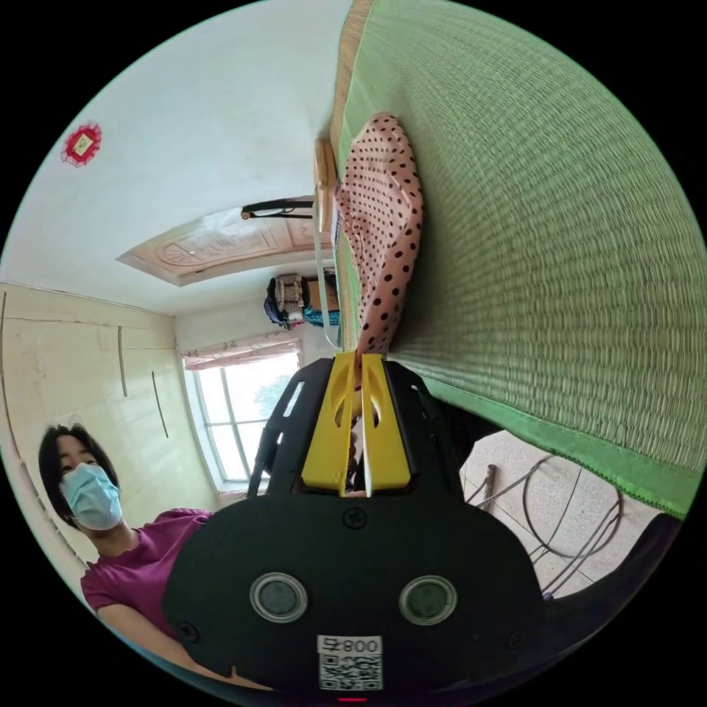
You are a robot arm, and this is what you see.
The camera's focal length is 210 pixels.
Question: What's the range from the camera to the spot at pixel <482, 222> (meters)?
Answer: It's about 0.118 meters away.

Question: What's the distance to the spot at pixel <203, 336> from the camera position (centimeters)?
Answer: Estimated at 302.5 centimeters.

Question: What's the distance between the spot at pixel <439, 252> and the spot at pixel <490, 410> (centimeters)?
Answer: The distance is about 15.7 centimeters.

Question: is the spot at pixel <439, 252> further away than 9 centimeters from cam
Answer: yep

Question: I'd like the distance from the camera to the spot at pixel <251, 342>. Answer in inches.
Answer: I'd say 123.3 inches.

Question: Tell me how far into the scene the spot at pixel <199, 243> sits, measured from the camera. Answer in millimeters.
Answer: Depth: 1383 millimeters.

